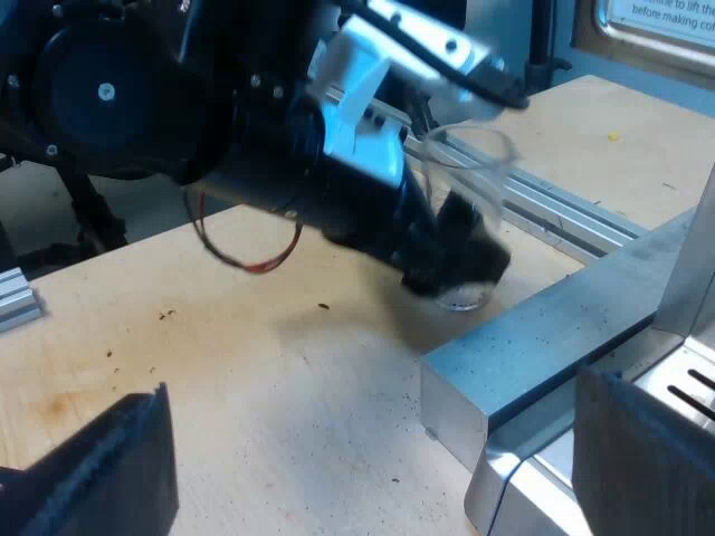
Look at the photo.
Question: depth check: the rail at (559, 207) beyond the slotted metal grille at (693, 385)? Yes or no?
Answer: Yes

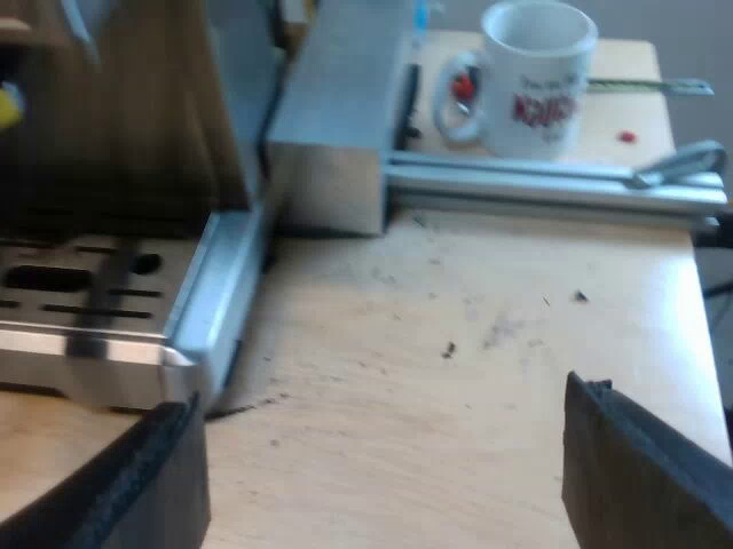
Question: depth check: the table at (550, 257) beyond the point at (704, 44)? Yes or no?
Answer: No

